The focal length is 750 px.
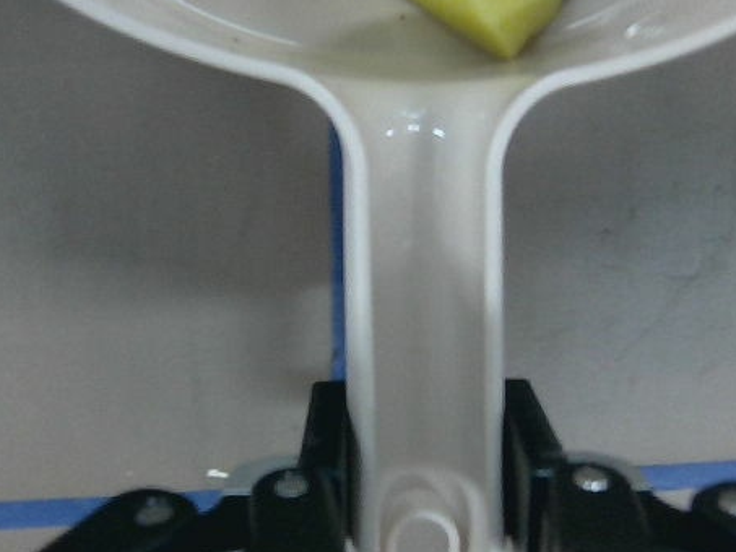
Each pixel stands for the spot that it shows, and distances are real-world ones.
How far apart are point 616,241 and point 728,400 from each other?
68mm

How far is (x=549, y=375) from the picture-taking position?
0.817 ft

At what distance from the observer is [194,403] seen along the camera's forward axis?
0.239 meters

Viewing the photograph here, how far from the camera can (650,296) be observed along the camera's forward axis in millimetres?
250

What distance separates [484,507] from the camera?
141 mm

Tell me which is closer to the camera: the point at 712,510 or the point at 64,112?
the point at 712,510

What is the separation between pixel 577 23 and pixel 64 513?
208 millimetres

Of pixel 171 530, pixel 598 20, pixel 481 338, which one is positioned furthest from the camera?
pixel 598 20

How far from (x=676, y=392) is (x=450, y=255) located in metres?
0.145

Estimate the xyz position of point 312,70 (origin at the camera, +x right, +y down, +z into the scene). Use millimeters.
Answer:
(-12, -44, 161)

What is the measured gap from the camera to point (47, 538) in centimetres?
23.8

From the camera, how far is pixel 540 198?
243 mm

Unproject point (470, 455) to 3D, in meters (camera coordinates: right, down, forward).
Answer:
(0.019, 0.034, 0.143)

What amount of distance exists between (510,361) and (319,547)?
0.163 m

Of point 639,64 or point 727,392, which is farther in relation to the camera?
point 727,392

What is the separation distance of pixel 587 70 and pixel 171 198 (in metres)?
0.135

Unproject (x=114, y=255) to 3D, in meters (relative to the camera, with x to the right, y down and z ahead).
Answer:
(-0.078, -0.006, 0.231)

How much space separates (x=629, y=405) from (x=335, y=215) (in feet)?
0.386

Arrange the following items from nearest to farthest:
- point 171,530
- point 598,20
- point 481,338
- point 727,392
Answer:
point 171,530, point 481,338, point 598,20, point 727,392

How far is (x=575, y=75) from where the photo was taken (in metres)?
0.145

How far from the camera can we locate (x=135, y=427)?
23.7cm

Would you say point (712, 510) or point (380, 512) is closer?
point (712, 510)

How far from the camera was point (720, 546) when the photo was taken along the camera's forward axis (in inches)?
4.05
